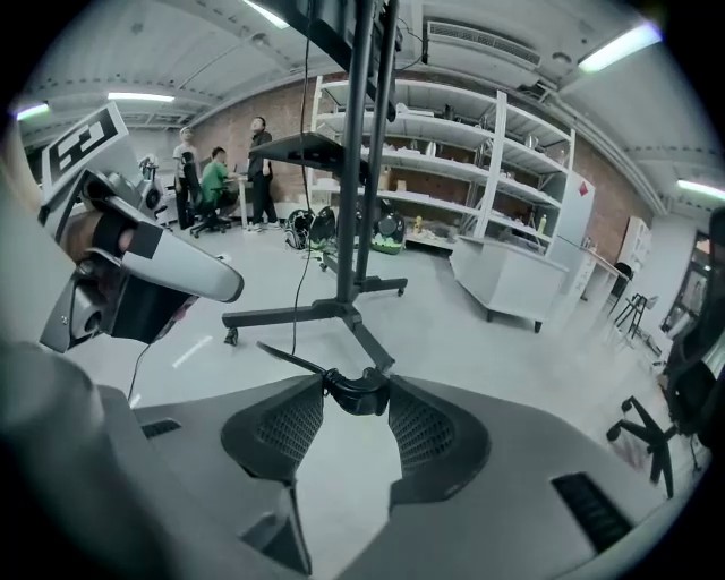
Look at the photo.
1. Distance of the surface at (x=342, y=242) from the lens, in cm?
approx. 50.9 centimetres
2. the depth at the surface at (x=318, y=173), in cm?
approx. 222.0 centimetres
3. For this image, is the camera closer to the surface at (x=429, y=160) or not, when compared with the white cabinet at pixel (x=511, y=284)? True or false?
false
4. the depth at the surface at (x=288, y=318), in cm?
approx. 56.2 centimetres
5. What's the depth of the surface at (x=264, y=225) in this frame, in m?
approx. 2.172 metres
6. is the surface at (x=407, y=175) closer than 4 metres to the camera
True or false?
true
